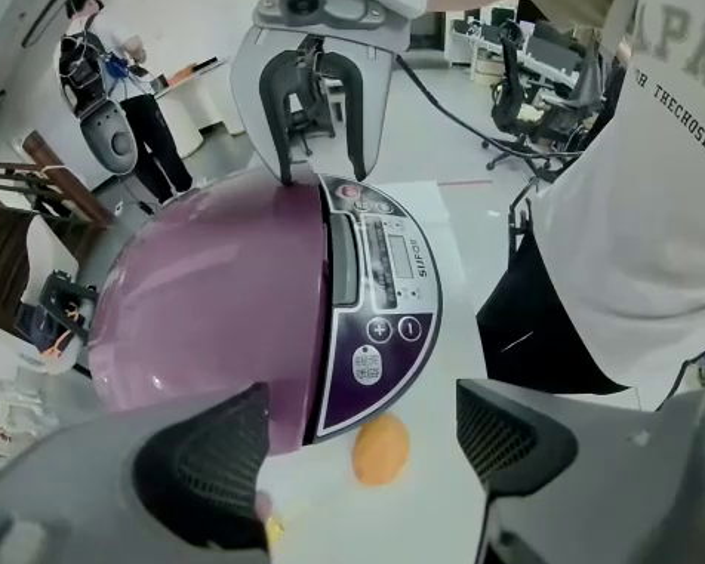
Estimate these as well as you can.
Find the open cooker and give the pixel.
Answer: Not in this picture.
Distance between pixel column 421, row 264 and the cooker near column 208, row 301 please
(in inches) Roughly is fine. Spell it out.
Answer: Six inches.
How much greater is the camera distance to pixel column 496, row 230 than to pixel column 368, row 295? (in inches) Roughly is fine. Spell it out.
Answer: Forty-six inches.
